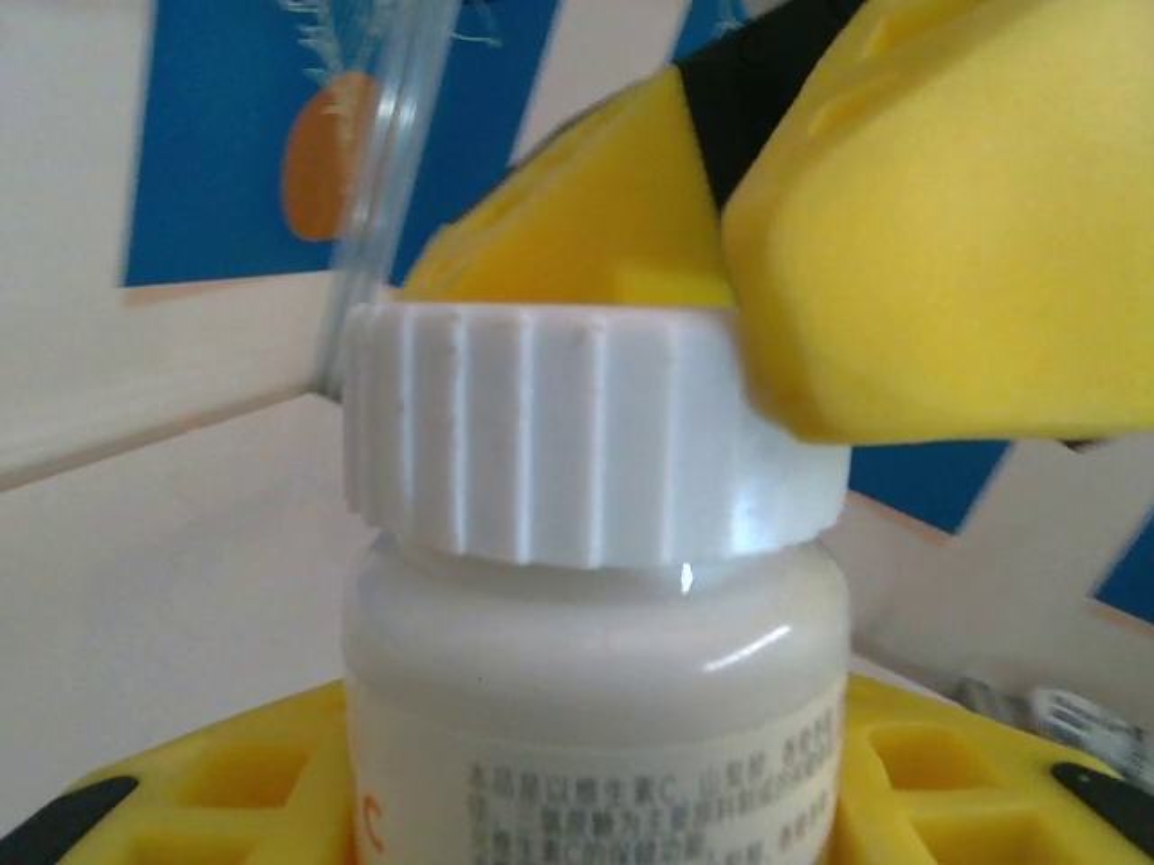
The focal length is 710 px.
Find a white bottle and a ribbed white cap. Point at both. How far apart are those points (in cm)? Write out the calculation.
White bottle: pixel (599, 604), depth ~ 5.0 cm
Ribbed white cap: pixel (567, 437), depth ~ 4.6 cm
Difference across the image ~ 1.2 cm
Depth difference = 5.0 - 4.6 = 0.4 cm
Total distance = sqrt(difference across the image**2 + depth difference**2) = sqrt(1.2**2 + 0.4**2) = 1.3 cm
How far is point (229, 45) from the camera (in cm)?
50.3
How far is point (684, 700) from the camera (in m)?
0.05
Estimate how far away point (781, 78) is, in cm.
10.8
